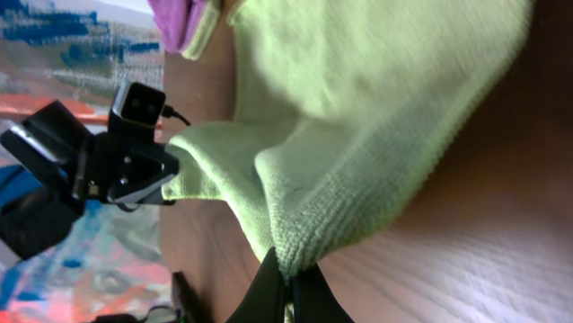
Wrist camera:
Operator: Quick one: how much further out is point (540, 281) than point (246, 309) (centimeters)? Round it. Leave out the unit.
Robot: 5
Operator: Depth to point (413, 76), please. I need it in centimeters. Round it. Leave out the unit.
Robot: 16
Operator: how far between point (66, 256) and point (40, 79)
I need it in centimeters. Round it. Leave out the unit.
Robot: 65
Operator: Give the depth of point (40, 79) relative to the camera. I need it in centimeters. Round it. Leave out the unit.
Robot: 100
